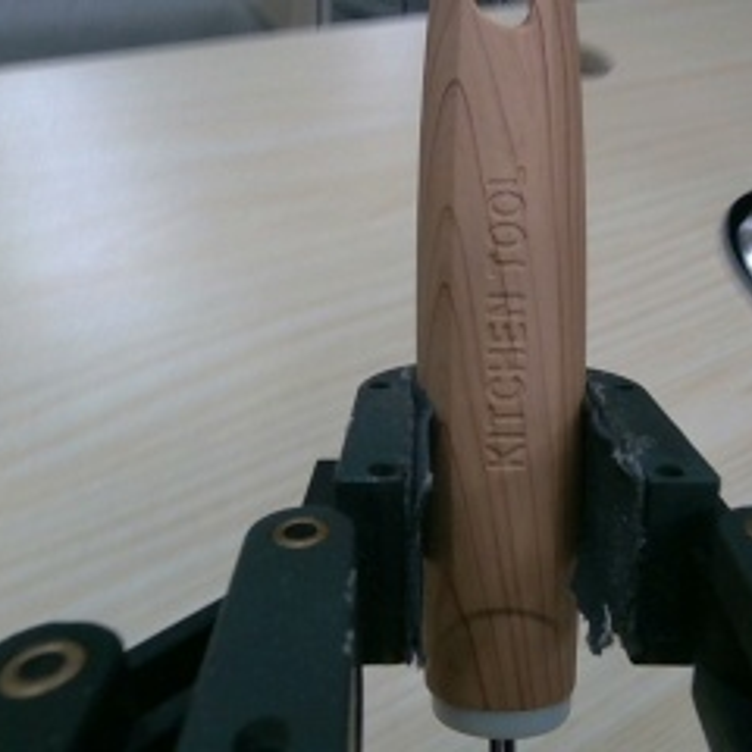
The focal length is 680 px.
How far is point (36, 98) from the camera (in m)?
0.329
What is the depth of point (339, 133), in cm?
34.7
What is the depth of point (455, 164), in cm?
9.0
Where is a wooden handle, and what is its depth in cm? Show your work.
Pixel: (502, 142)
Opposite edges: (418, 357), (584, 357)
Size in the image = 584 - 418 = 166 px
True size ~ 2.3 cm
Distance = focal length * true size / size in the image = 680 * 2.3 / 166 = 9.4 cm
